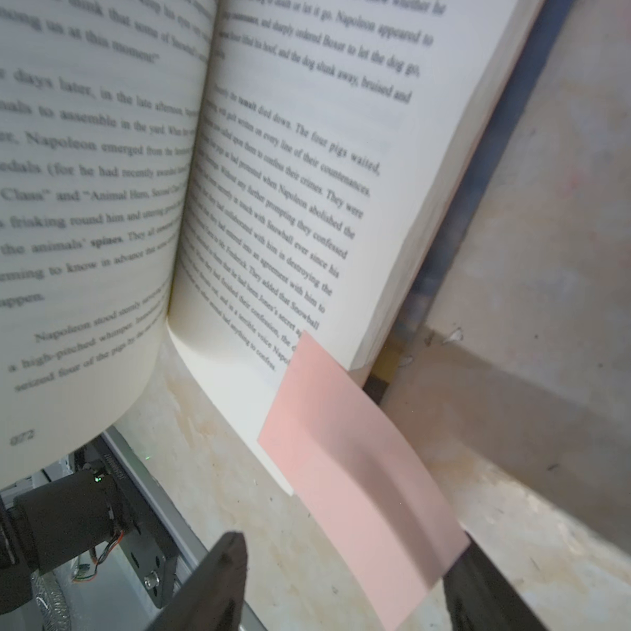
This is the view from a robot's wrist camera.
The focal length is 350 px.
(1) If the end effector should aim straight at the book at (122, 174), what in-plane move is needed? A rough figure will do.
Solution: The offset is 74 mm to the left and 80 mm up.
(2) Still short of the book at (122, 174) after the jaws advance 30 mm straight ahead? Answer yes or no.
Solution: yes
